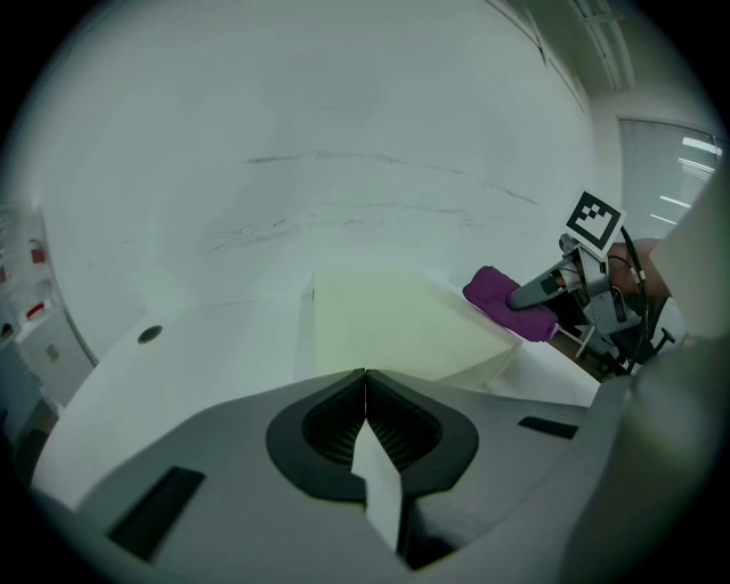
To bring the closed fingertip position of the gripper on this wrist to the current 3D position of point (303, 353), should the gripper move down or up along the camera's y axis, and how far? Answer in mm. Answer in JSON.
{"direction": "down", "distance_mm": 44}

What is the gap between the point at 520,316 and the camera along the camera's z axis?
0.645 feet

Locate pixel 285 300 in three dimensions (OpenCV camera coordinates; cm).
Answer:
(-18.9, 2.4, 38.4)

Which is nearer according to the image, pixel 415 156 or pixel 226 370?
pixel 226 370

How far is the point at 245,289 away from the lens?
362 mm

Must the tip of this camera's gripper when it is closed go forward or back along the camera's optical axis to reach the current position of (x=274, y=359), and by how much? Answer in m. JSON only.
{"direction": "forward", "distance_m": 0.122}

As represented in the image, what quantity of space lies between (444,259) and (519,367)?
355mm

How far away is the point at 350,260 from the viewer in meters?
0.409

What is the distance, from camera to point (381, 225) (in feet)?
1.294

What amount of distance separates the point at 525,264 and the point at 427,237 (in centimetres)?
60.8

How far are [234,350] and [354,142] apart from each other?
0.464 meters

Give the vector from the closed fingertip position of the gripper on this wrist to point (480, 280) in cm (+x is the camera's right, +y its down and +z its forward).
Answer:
(17.5, -7.0, 13.5)

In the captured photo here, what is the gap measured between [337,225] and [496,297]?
1.106 ft

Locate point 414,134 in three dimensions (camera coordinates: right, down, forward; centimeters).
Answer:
(11.6, -37.4, 31.9)

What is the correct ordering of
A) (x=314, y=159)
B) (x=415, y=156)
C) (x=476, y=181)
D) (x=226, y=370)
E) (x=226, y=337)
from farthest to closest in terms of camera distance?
(x=476, y=181)
(x=415, y=156)
(x=314, y=159)
(x=226, y=337)
(x=226, y=370)

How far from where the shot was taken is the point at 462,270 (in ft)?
1.717

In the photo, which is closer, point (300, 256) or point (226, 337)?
point (226, 337)

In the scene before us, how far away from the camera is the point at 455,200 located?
0.418 meters

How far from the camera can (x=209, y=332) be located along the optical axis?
26.5 centimetres

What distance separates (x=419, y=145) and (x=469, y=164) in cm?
17.5

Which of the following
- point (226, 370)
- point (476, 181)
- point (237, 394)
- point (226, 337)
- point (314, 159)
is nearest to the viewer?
point (237, 394)

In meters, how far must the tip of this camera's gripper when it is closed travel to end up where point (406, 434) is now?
0.045

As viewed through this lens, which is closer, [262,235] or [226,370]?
[226,370]

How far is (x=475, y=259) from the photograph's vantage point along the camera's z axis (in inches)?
20.52

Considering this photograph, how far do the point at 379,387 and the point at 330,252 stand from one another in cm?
34.1

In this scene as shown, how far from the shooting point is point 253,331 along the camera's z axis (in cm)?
28.4

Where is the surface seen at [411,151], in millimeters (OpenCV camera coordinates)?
(107, -331, 336)
